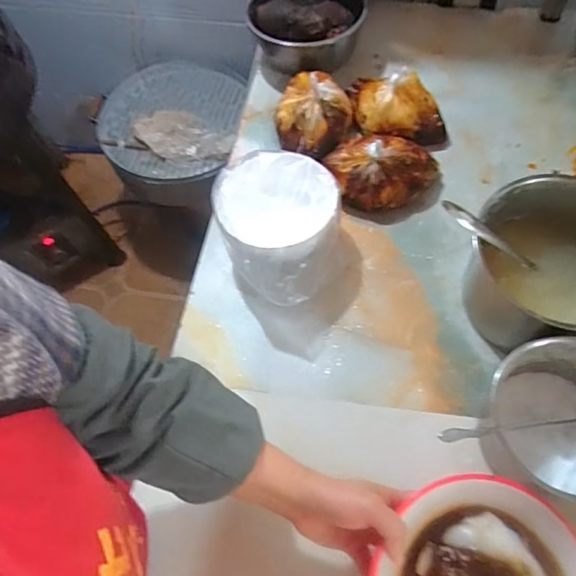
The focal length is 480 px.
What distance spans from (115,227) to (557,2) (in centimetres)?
149.9

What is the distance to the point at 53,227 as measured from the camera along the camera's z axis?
61.32 inches

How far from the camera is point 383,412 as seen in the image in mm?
558

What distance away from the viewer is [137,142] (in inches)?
55.17

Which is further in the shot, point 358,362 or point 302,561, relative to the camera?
point 358,362

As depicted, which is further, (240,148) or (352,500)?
(240,148)

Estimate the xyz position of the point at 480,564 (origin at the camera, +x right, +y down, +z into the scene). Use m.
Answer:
(0.175, 0.252, 0.402)

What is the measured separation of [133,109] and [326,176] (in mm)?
1003

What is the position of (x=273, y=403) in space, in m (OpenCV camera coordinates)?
(-0.016, 0.143, 0.582)

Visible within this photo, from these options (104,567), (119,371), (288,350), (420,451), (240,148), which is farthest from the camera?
(240,148)

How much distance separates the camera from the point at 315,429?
57.5 centimetres

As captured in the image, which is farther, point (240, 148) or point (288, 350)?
point (240, 148)

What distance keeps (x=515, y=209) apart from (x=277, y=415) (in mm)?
396

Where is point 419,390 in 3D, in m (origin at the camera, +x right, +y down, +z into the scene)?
(0.160, 0.125, 0.559)

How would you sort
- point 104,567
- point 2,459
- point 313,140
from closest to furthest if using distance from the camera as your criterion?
1. point 2,459
2. point 104,567
3. point 313,140

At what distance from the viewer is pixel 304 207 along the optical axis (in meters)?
0.628

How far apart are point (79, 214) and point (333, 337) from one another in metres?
1.251

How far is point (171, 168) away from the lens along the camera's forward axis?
135.3cm

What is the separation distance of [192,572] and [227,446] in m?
0.198

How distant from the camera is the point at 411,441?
1.800ft

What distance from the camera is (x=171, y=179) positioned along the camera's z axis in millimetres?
1343

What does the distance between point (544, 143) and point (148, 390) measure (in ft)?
2.311

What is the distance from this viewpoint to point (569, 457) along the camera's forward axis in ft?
1.616
